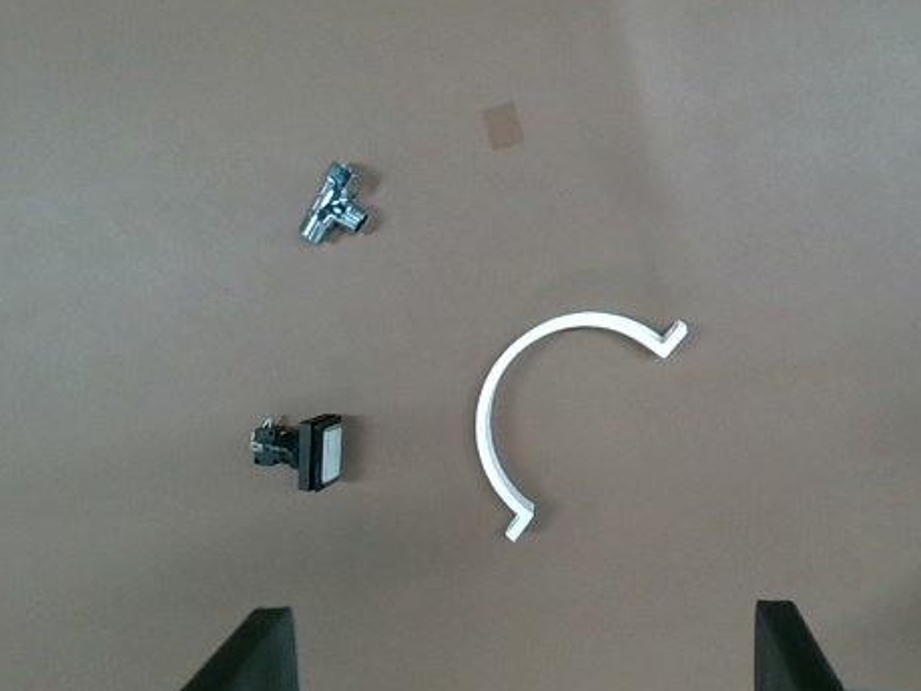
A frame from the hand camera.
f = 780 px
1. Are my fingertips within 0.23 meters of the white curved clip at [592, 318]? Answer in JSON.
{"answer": false}
